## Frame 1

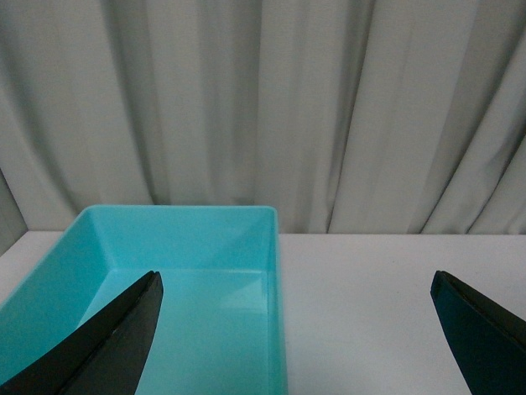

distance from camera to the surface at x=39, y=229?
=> Approx. 55.2cm
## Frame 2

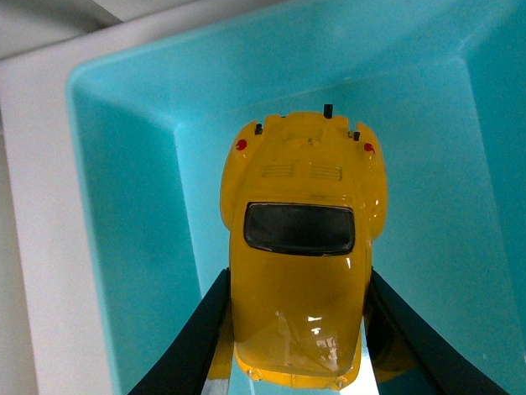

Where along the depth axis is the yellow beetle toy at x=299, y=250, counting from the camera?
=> Approx. 7.7cm
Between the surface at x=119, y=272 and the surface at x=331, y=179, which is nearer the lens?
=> The surface at x=331, y=179
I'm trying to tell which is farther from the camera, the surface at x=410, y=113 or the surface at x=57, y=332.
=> The surface at x=57, y=332
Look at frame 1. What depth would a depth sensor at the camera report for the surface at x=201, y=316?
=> Approx. 40.1cm
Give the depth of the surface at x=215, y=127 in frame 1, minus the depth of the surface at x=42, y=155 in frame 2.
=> 14.6cm
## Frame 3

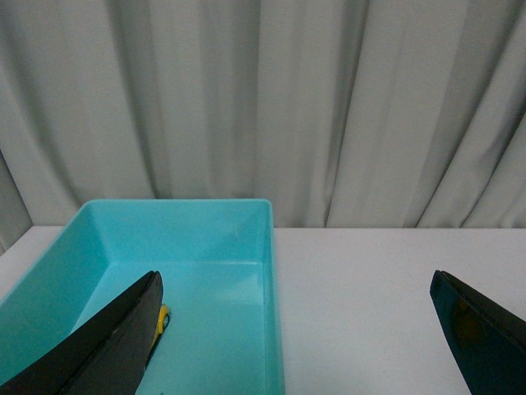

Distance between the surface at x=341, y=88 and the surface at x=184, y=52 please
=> Approx. 19.6cm
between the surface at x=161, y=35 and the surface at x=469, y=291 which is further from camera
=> The surface at x=161, y=35
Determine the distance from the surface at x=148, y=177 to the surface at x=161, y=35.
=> Approx. 19.9cm
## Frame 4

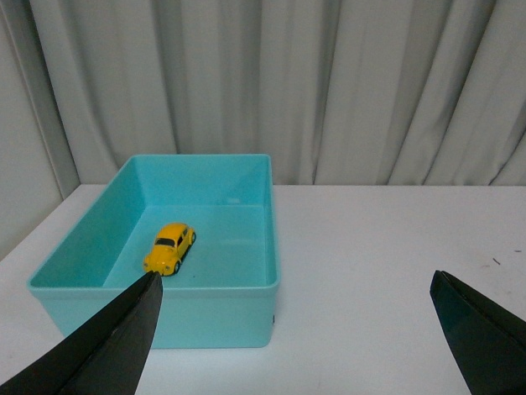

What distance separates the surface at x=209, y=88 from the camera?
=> Approx. 57.1cm
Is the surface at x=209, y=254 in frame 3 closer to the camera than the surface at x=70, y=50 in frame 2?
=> No
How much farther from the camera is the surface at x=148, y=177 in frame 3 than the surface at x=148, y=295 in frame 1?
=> 40.6cm
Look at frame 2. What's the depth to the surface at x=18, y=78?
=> Approx. 30.6cm
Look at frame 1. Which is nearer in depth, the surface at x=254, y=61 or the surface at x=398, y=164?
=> The surface at x=254, y=61
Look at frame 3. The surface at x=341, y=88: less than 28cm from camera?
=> No
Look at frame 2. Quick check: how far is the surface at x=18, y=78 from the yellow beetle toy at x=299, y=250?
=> Approx. 34.9cm
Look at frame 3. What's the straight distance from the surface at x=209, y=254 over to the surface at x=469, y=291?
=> Approx. 40.2cm
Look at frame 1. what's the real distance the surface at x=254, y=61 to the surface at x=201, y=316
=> Approx. 31.4cm
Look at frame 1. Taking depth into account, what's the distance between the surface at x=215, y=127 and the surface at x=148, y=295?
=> Approx. 37.5cm
